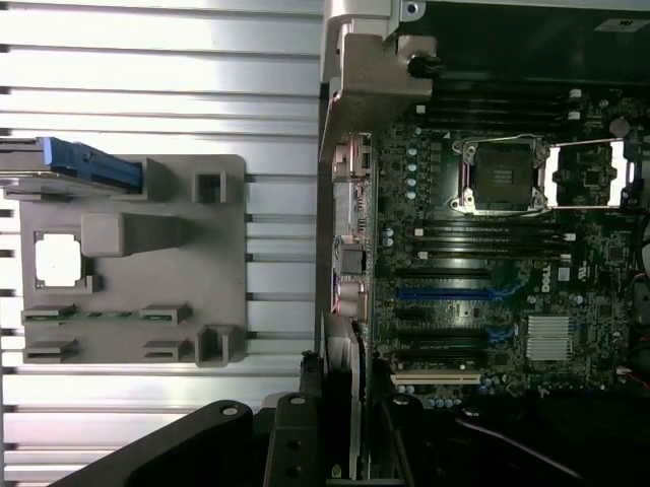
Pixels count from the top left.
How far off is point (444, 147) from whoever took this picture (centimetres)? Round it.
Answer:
approximately 38 centimeters
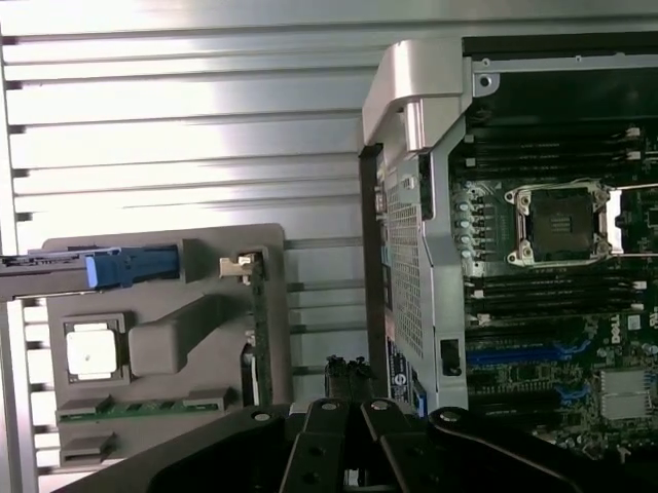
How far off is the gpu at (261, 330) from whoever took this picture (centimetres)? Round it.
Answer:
approximately 31 centimeters
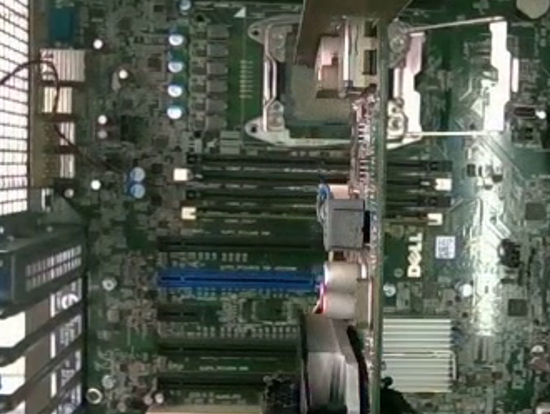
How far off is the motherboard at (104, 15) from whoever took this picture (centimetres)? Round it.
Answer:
approximately 38 centimeters
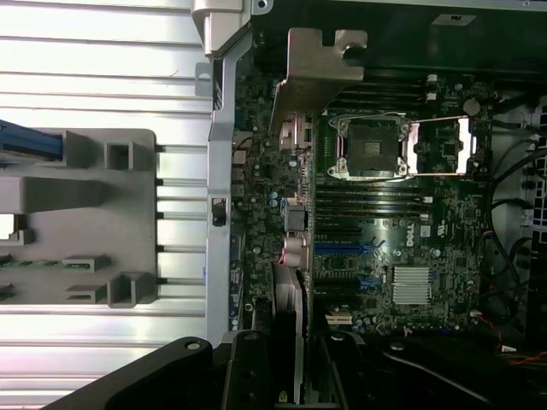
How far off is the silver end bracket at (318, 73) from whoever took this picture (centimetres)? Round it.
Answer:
approximately 11 centimeters
